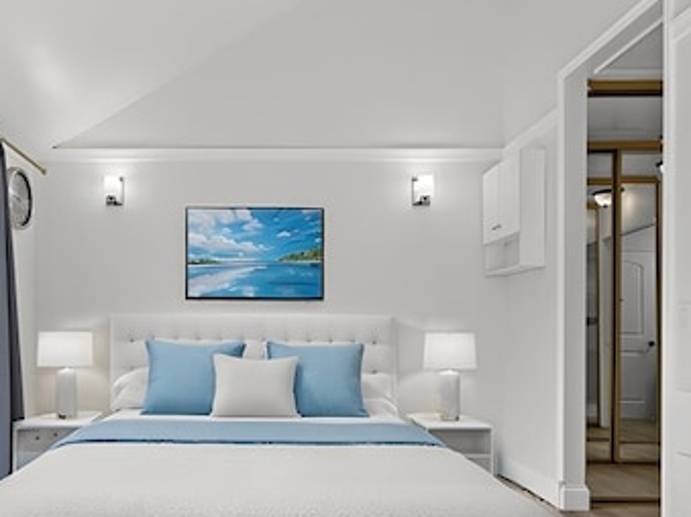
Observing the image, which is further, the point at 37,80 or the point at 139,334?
the point at 139,334

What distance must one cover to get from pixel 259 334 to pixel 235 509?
2752mm

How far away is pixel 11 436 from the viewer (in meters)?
4.22

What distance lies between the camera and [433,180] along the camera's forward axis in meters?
5.30

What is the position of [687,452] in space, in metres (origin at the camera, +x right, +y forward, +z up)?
(1.14, 2.69, -0.66)

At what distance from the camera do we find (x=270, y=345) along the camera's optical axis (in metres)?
4.60

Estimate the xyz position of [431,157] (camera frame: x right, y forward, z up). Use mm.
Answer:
(558, 5334, 666)

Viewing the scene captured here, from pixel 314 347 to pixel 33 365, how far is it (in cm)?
195

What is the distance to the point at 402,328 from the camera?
5211 millimetres

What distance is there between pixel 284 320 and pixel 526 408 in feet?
5.30

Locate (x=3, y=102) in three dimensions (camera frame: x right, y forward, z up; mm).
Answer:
(-1882, 4111, 860)

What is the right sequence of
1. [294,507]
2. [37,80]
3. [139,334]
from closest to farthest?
[294,507], [37,80], [139,334]

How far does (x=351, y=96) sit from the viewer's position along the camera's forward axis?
17.3 feet

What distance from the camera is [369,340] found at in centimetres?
503

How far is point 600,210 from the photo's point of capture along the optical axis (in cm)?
608

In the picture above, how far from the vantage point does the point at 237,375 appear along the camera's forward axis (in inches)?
158

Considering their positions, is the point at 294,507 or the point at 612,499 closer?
the point at 294,507

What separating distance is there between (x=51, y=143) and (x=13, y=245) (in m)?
0.85

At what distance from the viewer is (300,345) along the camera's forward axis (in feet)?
15.2

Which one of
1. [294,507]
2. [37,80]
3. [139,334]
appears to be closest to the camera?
[294,507]

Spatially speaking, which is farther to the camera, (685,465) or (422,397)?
(422,397)

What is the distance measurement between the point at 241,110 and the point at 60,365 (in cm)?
206

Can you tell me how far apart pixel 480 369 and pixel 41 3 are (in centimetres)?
347
